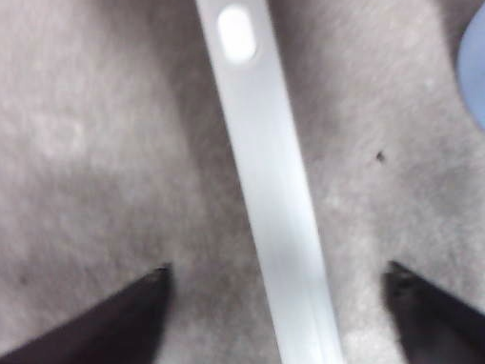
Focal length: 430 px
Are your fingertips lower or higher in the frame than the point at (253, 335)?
higher

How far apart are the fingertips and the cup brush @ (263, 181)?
approx. 31 millimeters

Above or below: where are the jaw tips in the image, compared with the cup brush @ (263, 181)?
below

